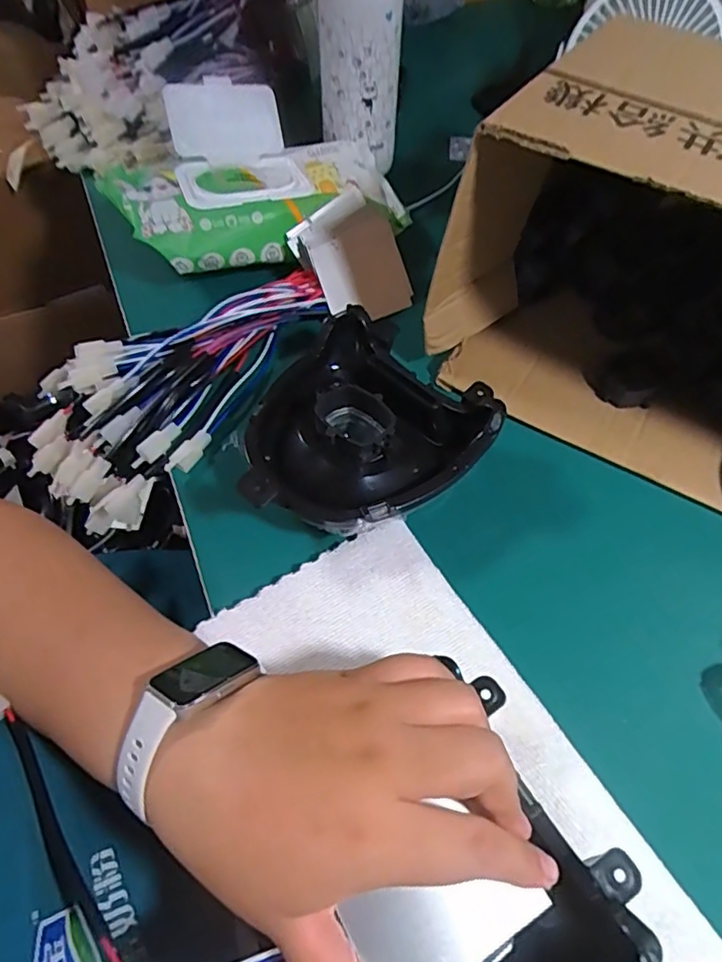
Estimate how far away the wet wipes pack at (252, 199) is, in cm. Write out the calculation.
Edges: (129, 223), (394, 191)
Physical span ≈ 20.7 cm
Span in pixels = √((394 − 129)² + (223 − 191)²) = 267 px
Focal length ≈ 580 px
Distance = focal length × physical span / span in pixels = 580 × 20.7 / 267 = 45.0 cm
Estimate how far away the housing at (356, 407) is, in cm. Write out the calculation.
Edges: (365, 311), (248, 500)
Physical span ≈ 13.6 cm
Span in pixels = √((365 − 248)² + (500 − 311)²) = 222 px
Distance = focal length × physical span / span in pixels = 580 × 13.6 / 222 = 35.5 cm
